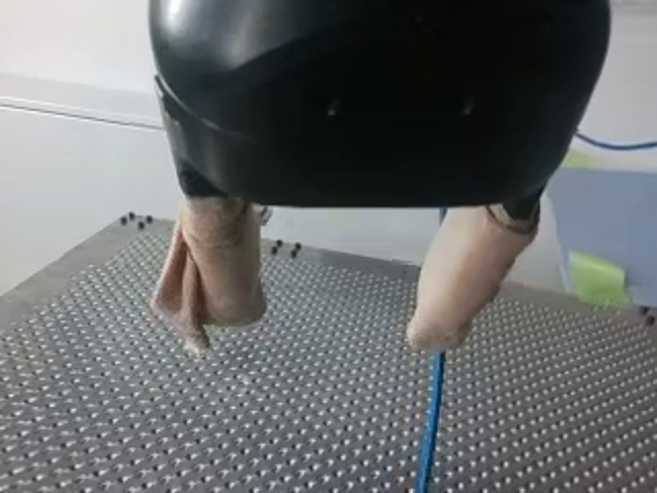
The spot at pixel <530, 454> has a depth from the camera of 22 in.
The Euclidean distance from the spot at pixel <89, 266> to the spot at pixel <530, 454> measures 22 in.
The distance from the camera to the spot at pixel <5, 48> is 63 in.
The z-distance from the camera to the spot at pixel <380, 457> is 21 in.
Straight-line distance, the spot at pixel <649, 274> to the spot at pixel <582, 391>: 15 in.
